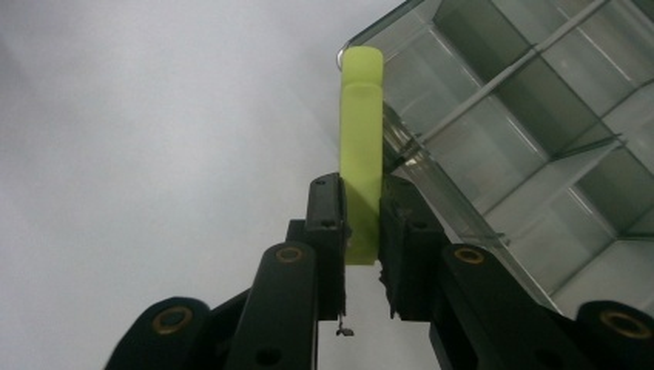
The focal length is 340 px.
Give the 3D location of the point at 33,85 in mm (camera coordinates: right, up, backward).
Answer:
(-157, 53, -178)

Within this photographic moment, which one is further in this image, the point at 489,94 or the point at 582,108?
the point at 489,94

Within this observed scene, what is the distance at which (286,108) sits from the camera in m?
0.174

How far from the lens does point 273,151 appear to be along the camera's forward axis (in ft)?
0.562

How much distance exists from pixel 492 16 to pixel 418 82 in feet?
0.146

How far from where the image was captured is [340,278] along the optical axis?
0.073 meters

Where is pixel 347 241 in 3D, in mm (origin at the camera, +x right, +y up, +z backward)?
(5, -14, -86)

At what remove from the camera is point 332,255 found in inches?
2.85

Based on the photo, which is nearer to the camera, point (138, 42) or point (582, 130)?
point (582, 130)

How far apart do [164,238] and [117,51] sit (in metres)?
0.105

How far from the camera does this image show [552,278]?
0.530 feet

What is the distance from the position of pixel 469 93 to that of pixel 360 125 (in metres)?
0.115

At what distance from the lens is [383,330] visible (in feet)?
0.524

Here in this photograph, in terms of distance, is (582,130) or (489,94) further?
(489,94)

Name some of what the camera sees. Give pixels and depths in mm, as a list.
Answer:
- yellow-green cylinder [363,147]: 85 mm

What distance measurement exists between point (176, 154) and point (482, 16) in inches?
6.23

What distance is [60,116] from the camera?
0.577ft

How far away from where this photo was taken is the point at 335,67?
17.7cm
